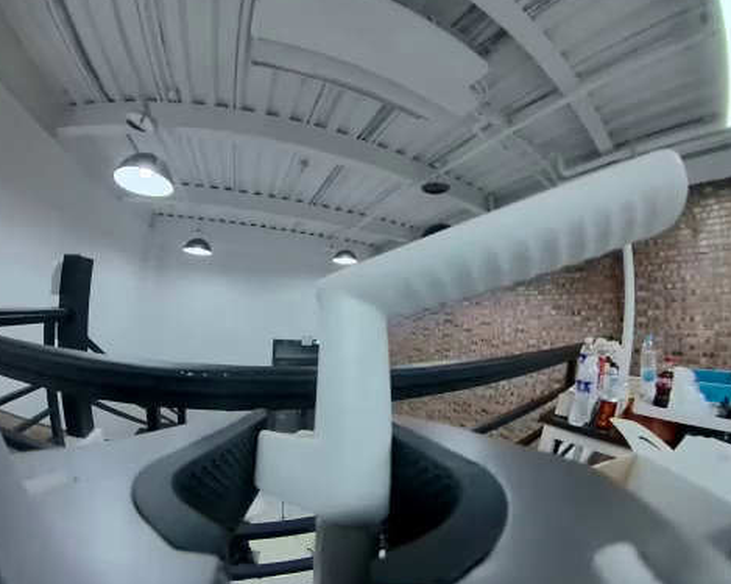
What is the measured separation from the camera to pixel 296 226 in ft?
17.407

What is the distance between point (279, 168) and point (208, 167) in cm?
108.5

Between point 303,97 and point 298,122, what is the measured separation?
32.7 centimetres

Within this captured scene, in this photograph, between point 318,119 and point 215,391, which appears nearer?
point 215,391

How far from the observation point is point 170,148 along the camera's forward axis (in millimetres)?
2122

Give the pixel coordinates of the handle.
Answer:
(513, 240)

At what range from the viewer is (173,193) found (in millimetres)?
2991

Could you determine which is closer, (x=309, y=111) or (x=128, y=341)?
(x=309, y=111)

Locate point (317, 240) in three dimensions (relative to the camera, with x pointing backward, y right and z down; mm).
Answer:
(-5917, -1226, -1342)

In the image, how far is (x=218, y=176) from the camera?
296.3 cm

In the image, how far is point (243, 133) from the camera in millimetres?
1806

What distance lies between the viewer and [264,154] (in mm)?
2602

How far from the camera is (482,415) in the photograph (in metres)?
3.229

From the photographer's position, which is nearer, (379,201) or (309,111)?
(309,111)

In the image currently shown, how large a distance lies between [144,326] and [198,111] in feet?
15.796

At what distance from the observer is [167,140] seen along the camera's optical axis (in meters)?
1.975

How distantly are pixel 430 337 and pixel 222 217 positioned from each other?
5.107m

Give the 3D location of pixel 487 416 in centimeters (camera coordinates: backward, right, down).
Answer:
(-315.8, 184.6, 179.9)
